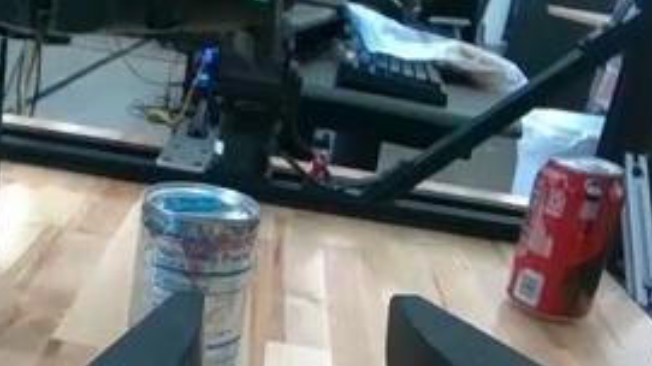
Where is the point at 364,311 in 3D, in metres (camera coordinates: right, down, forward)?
(0.026, 0.094, 0.578)

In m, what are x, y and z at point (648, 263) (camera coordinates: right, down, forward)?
(0.275, 0.070, 0.710)

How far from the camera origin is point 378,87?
1.03 m

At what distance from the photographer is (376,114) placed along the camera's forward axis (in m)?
0.97

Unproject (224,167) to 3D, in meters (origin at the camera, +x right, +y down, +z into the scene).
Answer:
(-0.103, -0.016, 0.777)

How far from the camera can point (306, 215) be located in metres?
0.76

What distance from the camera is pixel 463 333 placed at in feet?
0.30

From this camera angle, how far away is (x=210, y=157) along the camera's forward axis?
798mm

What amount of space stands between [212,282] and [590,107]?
0.82 metres

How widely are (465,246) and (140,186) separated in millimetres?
319

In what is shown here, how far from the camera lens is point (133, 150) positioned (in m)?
0.81

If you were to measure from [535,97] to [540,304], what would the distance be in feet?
0.74

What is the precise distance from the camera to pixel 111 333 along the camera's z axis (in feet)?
1.57

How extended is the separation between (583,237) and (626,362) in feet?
0.31

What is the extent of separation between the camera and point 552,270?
2.039 feet

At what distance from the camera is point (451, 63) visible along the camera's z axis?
1198 mm

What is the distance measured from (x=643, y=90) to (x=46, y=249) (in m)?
0.56
